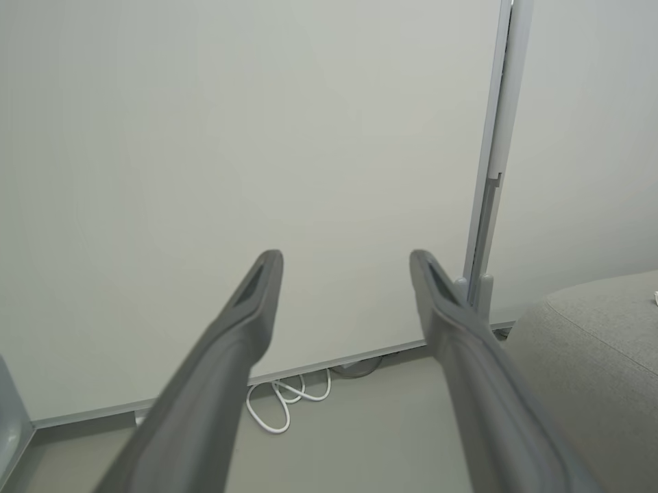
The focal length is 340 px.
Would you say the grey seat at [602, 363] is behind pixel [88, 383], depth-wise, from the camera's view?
no

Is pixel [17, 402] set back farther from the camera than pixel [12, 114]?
yes

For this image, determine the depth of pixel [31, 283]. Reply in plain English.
I'd say 58.0 centimetres.

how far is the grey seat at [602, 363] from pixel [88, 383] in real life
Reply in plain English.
~86.8 centimetres

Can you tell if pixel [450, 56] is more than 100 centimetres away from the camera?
no

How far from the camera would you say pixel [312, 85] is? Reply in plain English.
Close to 57.5 centimetres.

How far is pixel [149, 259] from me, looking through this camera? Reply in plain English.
I'd estimate 61.4 centimetres.

